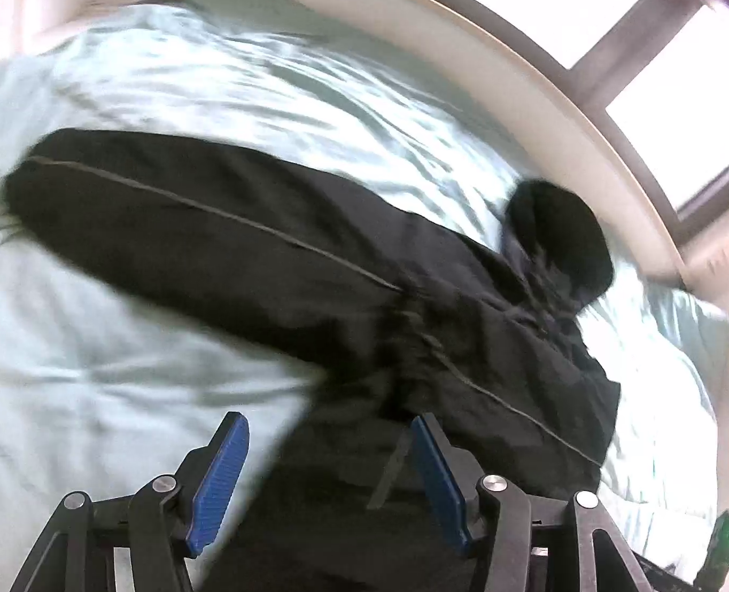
Query: At which pixel can you see the bedspread, and how far away, in mm?
Result: (73, 373), 161 mm
Query: Find the depth of the point at (149, 321). (in mm)
Result: About 204 mm
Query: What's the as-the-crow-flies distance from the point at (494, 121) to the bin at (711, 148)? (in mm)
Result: Not in view
